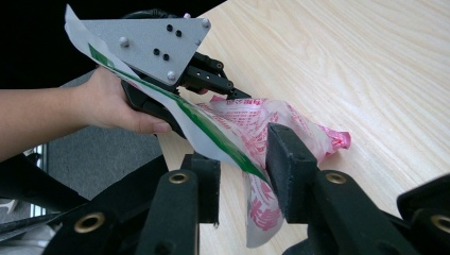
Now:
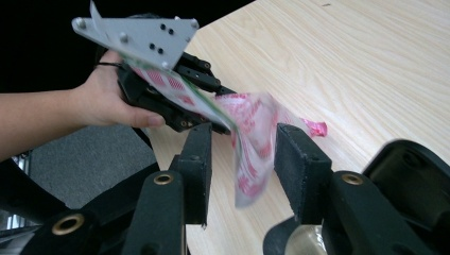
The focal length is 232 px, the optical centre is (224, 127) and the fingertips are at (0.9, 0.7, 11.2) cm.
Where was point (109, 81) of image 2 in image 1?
[113, 82]
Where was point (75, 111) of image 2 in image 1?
[78, 111]
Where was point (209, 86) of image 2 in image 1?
[221, 89]
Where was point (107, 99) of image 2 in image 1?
[110, 102]
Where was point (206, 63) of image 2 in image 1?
[218, 62]
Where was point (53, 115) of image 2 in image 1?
[55, 115]
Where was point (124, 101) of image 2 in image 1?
[128, 105]
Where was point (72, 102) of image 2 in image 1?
[75, 102]
